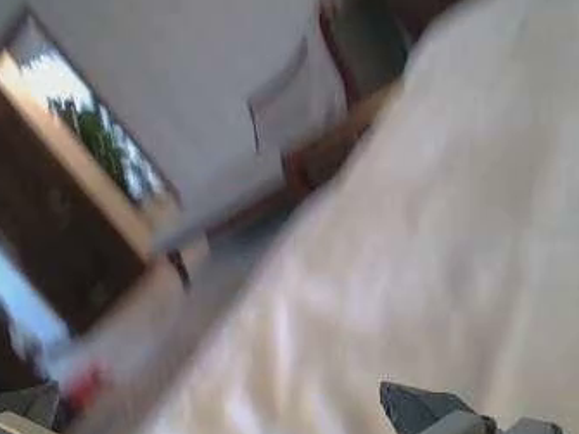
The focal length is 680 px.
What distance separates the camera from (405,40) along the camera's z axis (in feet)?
11.67

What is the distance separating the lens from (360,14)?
3224 millimetres

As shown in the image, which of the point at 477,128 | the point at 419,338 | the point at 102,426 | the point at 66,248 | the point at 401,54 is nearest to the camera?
the point at 419,338

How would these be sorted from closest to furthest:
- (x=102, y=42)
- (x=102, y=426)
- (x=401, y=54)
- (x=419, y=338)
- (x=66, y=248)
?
1. (x=419, y=338)
2. (x=102, y=426)
3. (x=401, y=54)
4. (x=102, y=42)
5. (x=66, y=248)

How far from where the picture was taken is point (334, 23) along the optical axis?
302.6 centimetres

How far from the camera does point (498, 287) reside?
0.47 m

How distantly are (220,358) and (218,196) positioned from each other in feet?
10.45

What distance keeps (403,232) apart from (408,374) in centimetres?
22.1

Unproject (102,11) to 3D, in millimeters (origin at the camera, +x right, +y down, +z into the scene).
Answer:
(-1191, -1317, 4242)

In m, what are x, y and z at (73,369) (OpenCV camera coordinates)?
(-1.371, 0.971, 4.143)

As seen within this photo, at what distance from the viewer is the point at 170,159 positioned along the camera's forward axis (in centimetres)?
462.7

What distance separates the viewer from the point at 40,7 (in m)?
4.41

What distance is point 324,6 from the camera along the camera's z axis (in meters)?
2.97

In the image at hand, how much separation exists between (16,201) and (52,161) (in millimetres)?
463

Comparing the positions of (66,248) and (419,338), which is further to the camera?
(66,248)

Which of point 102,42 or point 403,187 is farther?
point 102,42

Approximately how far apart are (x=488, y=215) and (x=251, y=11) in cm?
354.0

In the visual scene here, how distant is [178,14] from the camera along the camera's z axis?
4.06 m

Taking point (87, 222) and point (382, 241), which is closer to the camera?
point (382, 241)

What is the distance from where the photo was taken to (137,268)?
525.9 centimetres

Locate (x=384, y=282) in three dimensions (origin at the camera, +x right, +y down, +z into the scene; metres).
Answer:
(0.078, 0.055, 0.583)

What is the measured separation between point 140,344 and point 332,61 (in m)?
1.81

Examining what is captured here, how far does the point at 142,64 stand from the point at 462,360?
4.19 m
